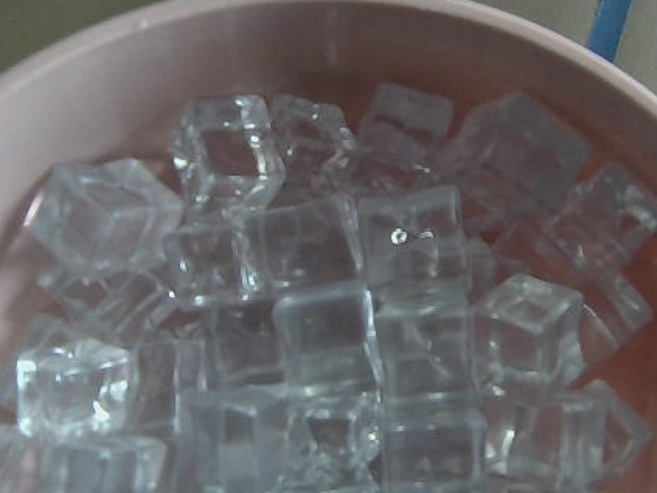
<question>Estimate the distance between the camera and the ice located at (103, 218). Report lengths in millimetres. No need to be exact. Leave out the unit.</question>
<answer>164</answer>
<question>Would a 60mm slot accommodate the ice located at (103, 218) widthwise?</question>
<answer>yes</answer>
